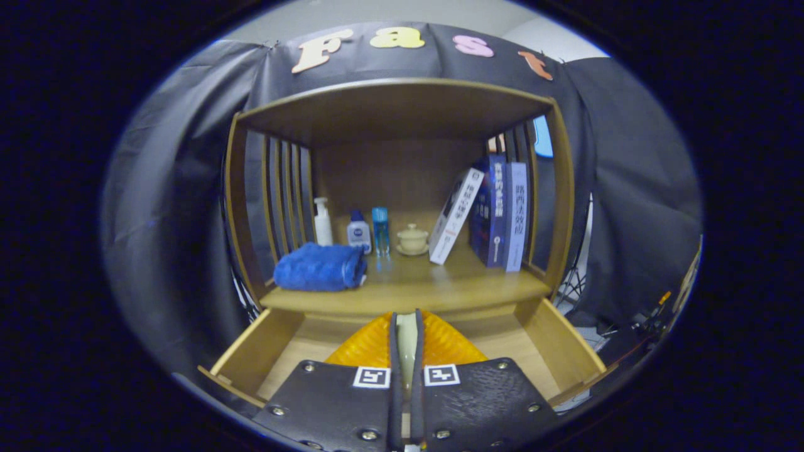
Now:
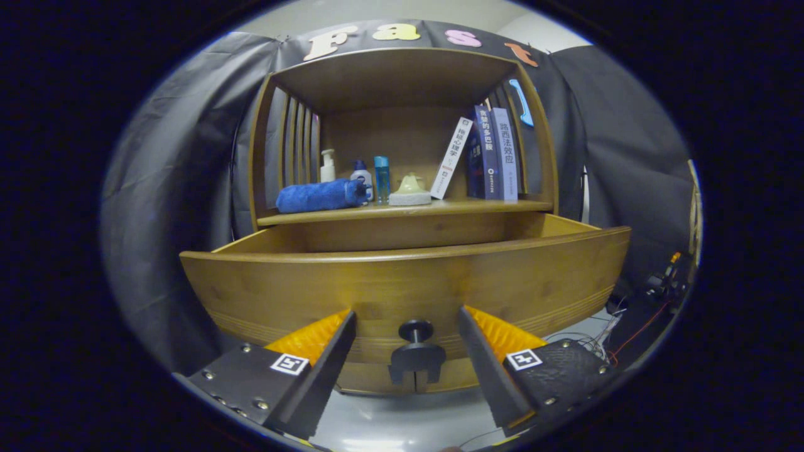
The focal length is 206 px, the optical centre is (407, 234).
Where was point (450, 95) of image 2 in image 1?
[460, 130]
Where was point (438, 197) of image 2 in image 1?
[439, 263]
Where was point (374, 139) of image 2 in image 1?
[371, 178]
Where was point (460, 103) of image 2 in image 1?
[470, 135]
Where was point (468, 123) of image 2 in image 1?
[479, 176]
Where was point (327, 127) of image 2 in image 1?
[319, 162]
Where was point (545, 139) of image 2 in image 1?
[565, 222]
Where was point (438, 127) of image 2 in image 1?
[442, 165]
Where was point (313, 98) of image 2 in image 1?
[302, 133]
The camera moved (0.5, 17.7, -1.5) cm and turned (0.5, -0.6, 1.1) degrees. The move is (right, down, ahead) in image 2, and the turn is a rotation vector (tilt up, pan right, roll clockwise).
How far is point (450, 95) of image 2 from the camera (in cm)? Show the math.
In image 1: (460, 130)
Lens distortion: too large to triangulate
Depth: about 48.0 cm
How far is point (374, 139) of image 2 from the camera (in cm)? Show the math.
In image 1: (371, 178)
Lens distortion: too large to triangulate
Depth: about 59.7 cm
